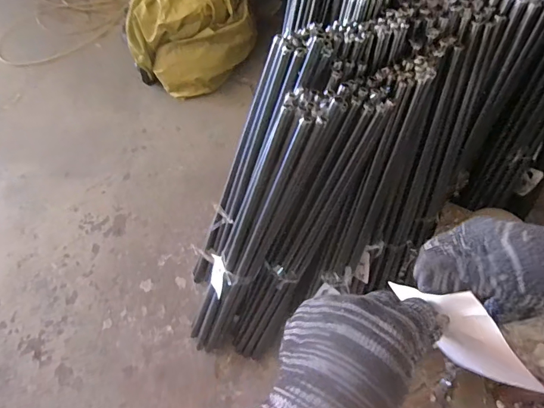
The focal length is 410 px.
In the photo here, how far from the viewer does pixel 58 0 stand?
75.02 inches

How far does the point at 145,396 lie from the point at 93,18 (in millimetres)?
1660

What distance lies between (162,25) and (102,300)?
3.157ft

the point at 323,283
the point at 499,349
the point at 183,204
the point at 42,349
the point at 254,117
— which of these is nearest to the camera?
the point at 499,349

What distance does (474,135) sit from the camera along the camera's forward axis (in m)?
0.972

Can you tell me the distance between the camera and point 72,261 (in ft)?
4.609

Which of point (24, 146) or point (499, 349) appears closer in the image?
point (499, 349)

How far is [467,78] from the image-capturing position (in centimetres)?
84.6

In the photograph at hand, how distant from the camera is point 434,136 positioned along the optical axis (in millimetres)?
909

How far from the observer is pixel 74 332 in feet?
4.311

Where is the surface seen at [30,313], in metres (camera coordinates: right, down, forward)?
(-0.748, 0.334, 1.336)

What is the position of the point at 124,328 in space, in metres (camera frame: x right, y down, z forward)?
(-0.450, 0.374, 1.310)

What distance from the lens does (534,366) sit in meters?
0.948

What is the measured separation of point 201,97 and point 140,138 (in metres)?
0.286

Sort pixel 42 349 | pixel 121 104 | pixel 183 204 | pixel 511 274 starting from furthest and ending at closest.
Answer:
pixel 121 104, pixel 183 204, pixel 42 349, pixel 511 274

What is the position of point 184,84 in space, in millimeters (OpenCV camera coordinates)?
(-343, -470, 1579)

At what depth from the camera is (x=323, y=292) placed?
981mm

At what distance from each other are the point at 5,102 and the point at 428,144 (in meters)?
1.732

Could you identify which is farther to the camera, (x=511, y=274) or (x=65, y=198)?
(x=65, y=198)

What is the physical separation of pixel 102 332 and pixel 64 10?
5.001ft

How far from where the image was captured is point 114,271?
137.9 cm

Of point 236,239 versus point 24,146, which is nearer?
point 236,239

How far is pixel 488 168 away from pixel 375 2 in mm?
577
